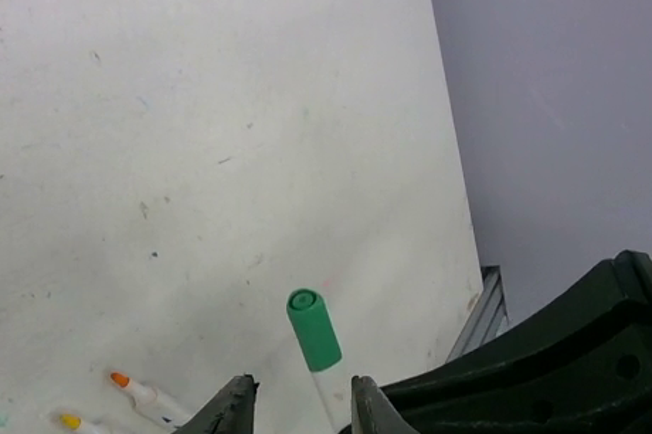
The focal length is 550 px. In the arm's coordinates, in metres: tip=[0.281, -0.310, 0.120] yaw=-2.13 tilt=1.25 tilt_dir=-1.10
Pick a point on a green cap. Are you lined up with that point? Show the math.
Green cap: pixel (308, 314)
Where the gripper would land if lowered vertically: (62, 372)
Error right in the image ≈ 0.020 m
Error up in the image ≈ 0.019 m
Image right, in the arm's axes = (cos(yaw), sin(yaw)) = (cos(-2.13), sin(-2.13)) = (-0.531, -0.848)
Image up, in the arm's axes = (-sin(yaw), cos(yaw)) = (0.848, -0.531)
Move = error right * image right + error up * image up = 0.020 * (-0.531, -0.848) + 0.019 * (0.848, -0.531) = (0.005, -0.027) m
New position = tip + move = (0.281, -0.310) + (0.005, -0.027) = (0.286, -0.337) m
Distance to move = sqrt(0.005^2 + (-0.027)^2) = 0.027 m
Lined up (within 0.02 m)? 0.027 >= 0.02, so no
